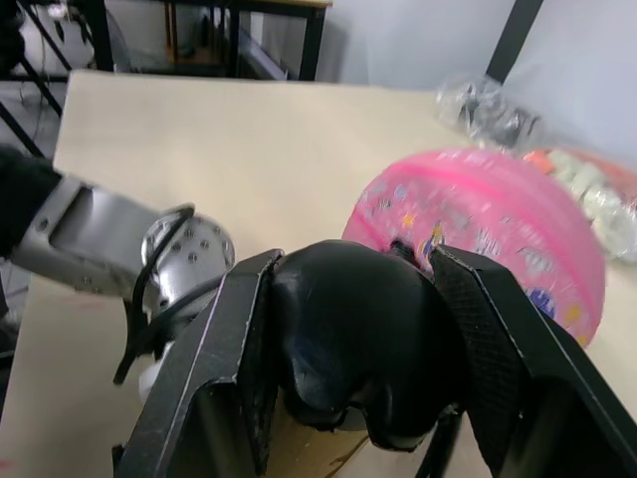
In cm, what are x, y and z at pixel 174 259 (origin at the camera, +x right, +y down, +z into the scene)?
(-8.6, 1.3, 23.6)

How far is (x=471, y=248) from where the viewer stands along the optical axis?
0.214 meters

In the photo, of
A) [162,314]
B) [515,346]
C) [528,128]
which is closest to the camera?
[515,346]

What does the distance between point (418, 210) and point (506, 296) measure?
0.169 metres

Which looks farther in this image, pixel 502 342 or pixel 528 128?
pixel 528 128

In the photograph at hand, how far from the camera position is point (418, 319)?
7.5cm

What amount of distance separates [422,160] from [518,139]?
0.480m

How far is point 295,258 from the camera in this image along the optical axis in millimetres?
84

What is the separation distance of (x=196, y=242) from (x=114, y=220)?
52 mm

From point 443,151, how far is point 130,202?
0.212 meters

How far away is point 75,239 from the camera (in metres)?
0.224

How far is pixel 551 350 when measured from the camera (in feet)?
0.196

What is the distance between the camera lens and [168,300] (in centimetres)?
22.4

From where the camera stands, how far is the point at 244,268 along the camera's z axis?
0.258 feet

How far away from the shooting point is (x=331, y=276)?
0.254 ft

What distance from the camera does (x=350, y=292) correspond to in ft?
0.247

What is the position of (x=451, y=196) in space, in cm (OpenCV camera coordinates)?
(8.0, -2.4, 22.9)

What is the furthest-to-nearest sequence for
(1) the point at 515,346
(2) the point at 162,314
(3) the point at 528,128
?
(3) the point at 528,128 > (2) the point at 162,314 > (1) the point at 515,346

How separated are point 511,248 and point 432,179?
62mm

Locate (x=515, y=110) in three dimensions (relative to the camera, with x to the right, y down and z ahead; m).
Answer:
(0.341, -0.220, 0.659)

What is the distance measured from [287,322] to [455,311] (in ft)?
0.115

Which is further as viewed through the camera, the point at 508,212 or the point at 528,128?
the point at 528,128

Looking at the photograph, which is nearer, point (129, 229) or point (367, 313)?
point (367, 313)
